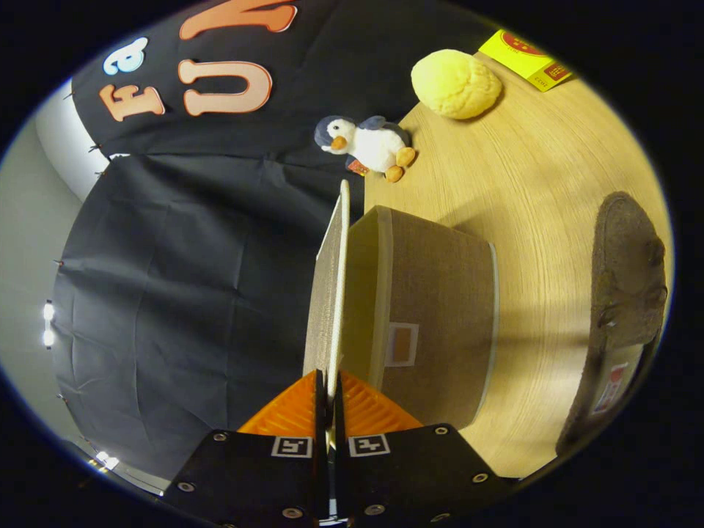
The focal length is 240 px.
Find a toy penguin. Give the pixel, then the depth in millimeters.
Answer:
(367, 144), 459 millimeters

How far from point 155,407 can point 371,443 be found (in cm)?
103.1

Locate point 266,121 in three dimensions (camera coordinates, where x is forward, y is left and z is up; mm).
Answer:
(692, 291, 605)

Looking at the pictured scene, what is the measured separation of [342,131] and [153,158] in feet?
3.40

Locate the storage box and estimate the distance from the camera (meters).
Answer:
(436, 323), 0.194 meters

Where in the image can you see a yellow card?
(528, 59)

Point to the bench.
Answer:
[546, 183]

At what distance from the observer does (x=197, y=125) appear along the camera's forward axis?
66.0cm

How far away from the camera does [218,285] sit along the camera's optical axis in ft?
2.56

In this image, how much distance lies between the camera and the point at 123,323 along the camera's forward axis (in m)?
0.59

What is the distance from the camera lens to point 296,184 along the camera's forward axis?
0.95 metres

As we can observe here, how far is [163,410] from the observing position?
52.6cm

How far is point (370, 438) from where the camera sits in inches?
2.55

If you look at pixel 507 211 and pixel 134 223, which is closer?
pixel 507 211

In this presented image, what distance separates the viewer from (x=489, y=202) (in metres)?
0.28

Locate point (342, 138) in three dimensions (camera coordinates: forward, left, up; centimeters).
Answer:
(44.0, 1.2, 30.2)

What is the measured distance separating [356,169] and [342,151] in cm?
7.9

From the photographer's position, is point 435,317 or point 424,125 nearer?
point 435,317

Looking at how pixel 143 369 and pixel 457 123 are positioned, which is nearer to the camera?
pixel 457 123

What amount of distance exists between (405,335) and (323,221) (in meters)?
0.89

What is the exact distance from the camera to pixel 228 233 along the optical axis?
845mm
